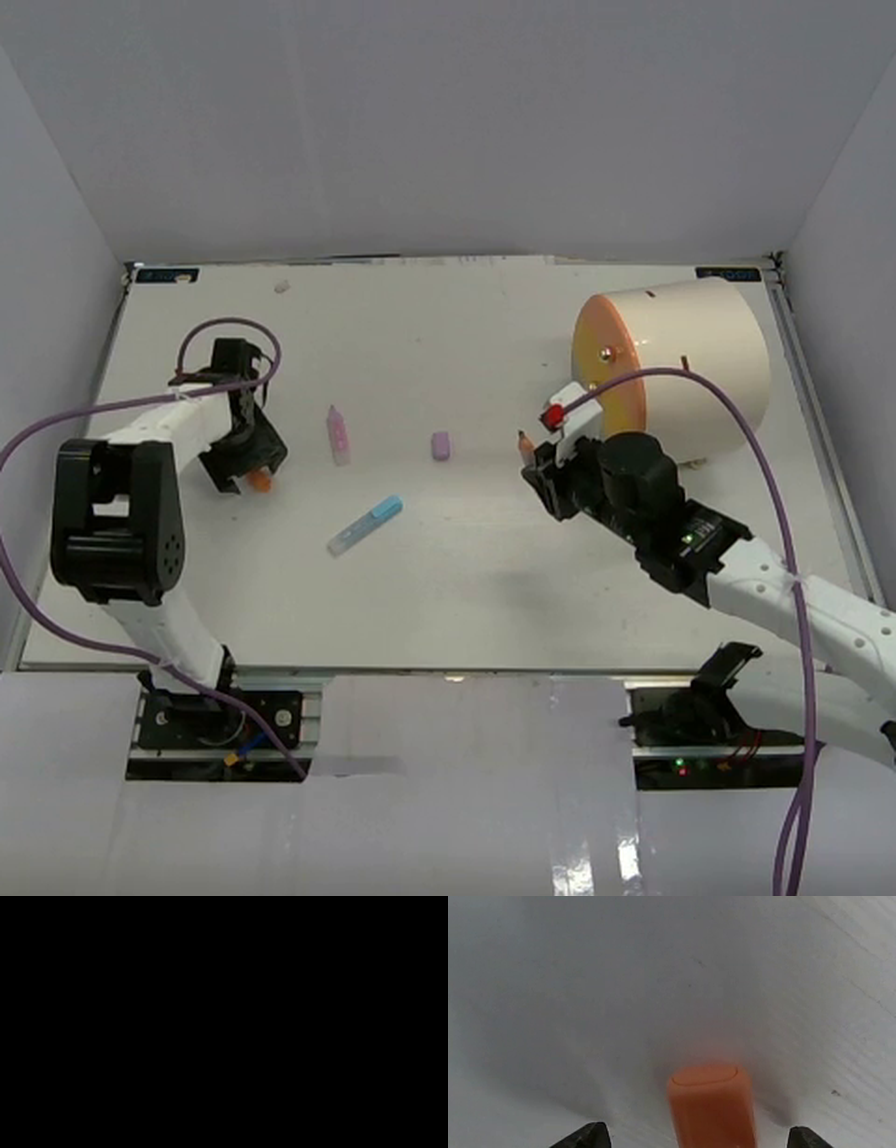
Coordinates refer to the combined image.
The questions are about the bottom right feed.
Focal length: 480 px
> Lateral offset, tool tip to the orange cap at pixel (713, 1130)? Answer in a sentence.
It's 5 millimeters right.
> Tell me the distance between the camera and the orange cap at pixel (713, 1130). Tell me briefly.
Looks like 137 millimeters.
